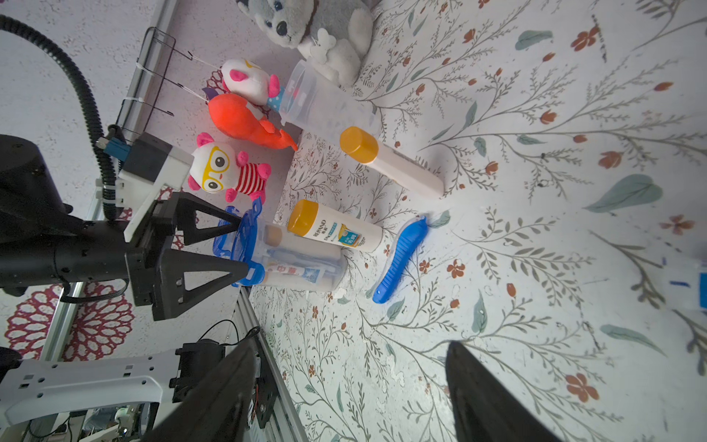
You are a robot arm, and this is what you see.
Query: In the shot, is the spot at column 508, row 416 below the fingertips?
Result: Yes.
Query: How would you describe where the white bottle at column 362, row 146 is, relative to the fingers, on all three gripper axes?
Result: The fingertips need to go 8 mm to the right, 45 mm up and 143 mm forward.
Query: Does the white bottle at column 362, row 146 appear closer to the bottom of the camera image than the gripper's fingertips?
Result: No.
